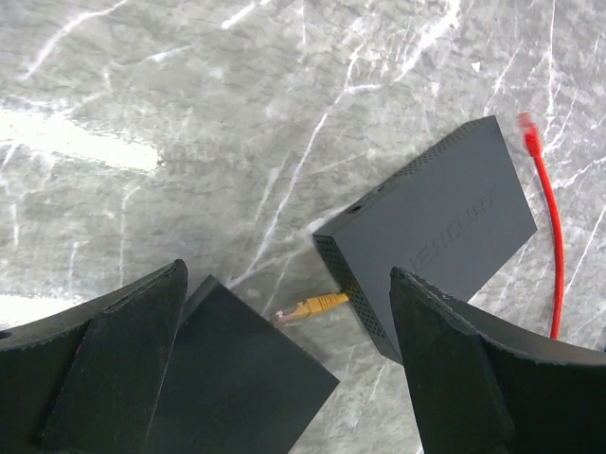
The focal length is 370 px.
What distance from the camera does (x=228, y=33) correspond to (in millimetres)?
210

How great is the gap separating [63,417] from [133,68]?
0.571 ft

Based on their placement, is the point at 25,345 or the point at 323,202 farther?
the point at 323,202

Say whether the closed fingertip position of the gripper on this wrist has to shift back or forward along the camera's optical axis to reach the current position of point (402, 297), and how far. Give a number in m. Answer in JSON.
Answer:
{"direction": "back", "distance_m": 0.019}

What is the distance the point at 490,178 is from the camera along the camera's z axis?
0.26m

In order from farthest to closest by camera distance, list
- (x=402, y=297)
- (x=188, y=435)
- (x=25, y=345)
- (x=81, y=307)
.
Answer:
1. (x=188, y=435)
2. (x=402, y=297)
3. (x=81, y=307)
4. (x=25, y=345)

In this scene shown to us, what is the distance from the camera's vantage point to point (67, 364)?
2.94 inches

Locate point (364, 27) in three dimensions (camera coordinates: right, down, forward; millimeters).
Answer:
(41, -134, 244)

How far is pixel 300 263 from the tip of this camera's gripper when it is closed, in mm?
87

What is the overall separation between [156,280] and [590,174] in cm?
40.3

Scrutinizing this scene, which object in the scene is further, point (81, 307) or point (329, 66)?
point (329, 66)

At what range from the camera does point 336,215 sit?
0.24m

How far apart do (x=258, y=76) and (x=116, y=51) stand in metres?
0.08

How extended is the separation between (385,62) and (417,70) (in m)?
0.03

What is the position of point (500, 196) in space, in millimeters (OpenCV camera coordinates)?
(144, -24, 267)

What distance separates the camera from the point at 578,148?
34.1cm

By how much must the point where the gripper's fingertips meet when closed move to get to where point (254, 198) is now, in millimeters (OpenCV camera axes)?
(-22, -36, 72)

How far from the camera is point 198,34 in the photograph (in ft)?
0.67

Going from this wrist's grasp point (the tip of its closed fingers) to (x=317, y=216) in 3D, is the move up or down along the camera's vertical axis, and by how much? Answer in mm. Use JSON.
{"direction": "up", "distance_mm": 26}

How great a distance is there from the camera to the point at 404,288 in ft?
0.42

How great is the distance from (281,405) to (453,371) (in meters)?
0.15

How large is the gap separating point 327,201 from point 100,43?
0.15 m

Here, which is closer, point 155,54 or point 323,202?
point 155,54

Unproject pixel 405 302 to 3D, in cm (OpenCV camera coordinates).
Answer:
(3.6, 2.5, 12.8)

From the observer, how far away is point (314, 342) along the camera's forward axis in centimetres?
24.3

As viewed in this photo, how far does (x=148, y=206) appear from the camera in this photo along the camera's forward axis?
0.20 meters

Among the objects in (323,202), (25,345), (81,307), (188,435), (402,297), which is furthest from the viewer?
(323,202)
